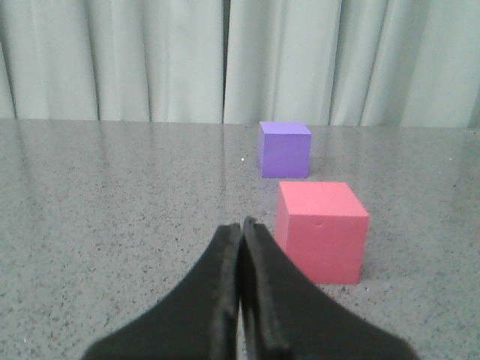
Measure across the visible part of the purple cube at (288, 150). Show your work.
Real span: about 6.6 cm
Edge pixels: (259, 150), (310, 150)
Apparent span = 310 - 259 = 51 px
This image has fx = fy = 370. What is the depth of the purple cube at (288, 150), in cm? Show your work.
Distance from the camera = focal length * real span / apparent span = 370 * 6.6 / 51 = 47.9 cm
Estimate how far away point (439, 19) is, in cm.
68.2
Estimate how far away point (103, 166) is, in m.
0.500
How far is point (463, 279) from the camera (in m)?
0.296
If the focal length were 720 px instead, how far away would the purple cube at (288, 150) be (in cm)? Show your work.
Distance from the camera = focal length * real span / apparent span = 720 * 6.6 / 51 = 93.2 cm
